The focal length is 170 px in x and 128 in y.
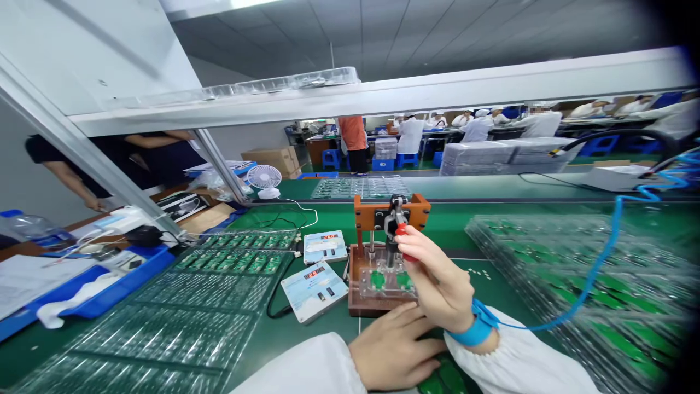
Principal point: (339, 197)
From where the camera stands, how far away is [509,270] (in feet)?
1.269

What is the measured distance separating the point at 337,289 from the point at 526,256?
17.09 inches

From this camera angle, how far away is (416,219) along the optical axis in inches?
11.61

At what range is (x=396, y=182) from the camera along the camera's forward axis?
992 mm

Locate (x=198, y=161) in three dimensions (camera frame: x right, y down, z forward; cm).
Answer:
(-122.3, -40.8, 148.4)

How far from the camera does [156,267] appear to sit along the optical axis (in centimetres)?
48.8

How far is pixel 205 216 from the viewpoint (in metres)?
0.817

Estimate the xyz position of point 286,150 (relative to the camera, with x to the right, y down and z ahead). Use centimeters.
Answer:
(-70.4, -82.3, 226.5)

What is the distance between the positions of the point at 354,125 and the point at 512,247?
2.517 meters

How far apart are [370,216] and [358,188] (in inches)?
25.67

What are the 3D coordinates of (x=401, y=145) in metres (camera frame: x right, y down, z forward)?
(1.189, -1.346, 3.343)

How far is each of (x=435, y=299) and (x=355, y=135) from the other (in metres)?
2.751

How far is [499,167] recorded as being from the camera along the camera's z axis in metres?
2.014

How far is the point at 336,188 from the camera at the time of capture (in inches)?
37.82

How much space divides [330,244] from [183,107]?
0.517 m

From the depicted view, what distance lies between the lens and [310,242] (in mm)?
509

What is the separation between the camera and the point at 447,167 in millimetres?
2174

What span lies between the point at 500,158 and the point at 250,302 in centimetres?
267.7
